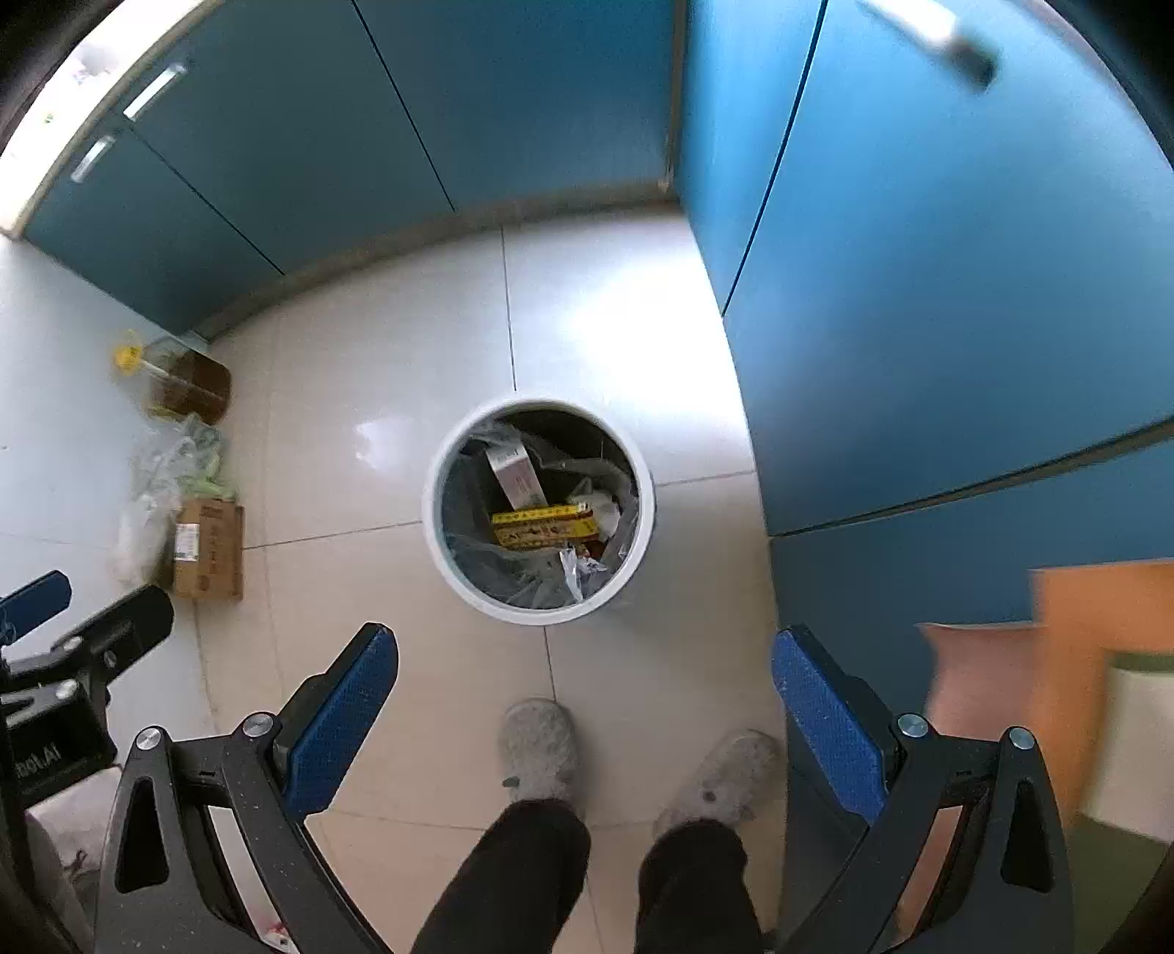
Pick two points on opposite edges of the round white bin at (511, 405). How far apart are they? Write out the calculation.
Actual span ≈ 24.5 cm
Edge pixels: (424, 490), (651, 531)
Span in pixels = √((651 - 424)² + (531 - 490)²) = 231 px
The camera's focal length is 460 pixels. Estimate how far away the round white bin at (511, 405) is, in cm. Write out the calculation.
Distance = focal length · actual span / span in pixels = 460 · 24.5 / 231 = 48.8 cm
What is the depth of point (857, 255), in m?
0.252
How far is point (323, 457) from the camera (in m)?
0.781
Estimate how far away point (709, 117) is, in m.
0.424
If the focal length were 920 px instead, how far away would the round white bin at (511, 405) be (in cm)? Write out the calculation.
Distance = focal length · actual span / span in pixels = 920 · 24.5 / 231 = 97.6 cm
